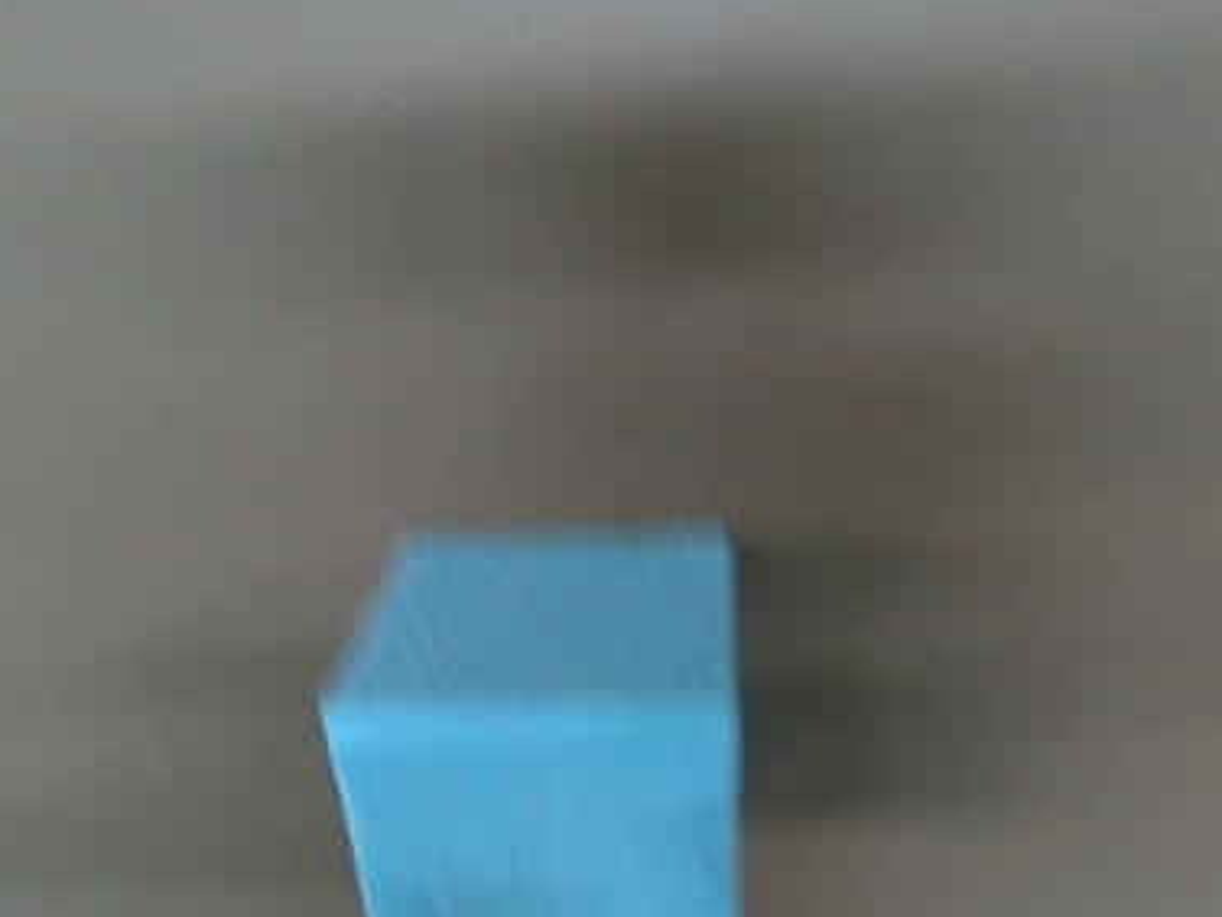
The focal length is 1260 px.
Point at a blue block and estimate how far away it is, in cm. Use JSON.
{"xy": [531, 697], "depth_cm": 19.4}
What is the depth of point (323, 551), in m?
0.24
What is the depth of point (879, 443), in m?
0.23
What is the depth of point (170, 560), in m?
0.24
